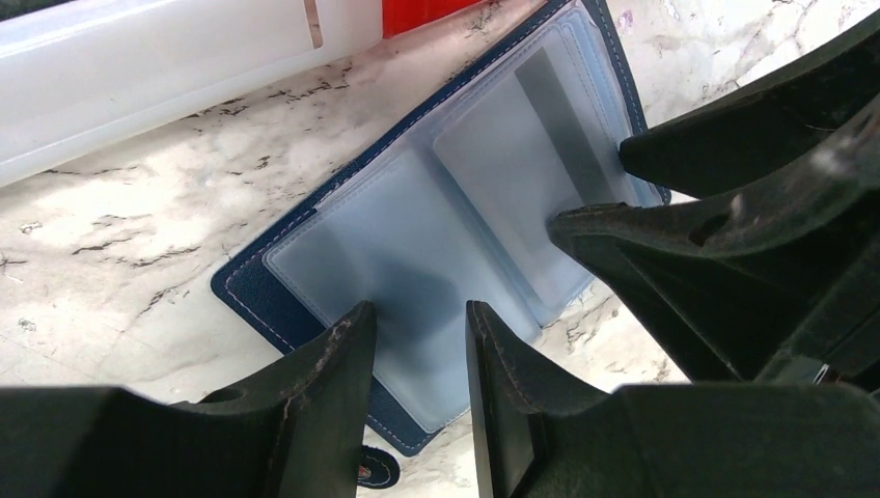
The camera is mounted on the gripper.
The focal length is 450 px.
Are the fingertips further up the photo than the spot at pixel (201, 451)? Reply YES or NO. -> YES
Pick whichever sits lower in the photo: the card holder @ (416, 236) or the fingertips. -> the fingertips
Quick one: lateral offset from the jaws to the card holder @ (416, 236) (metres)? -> 0.002 m left
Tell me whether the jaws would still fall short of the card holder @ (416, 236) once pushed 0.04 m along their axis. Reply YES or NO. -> NO
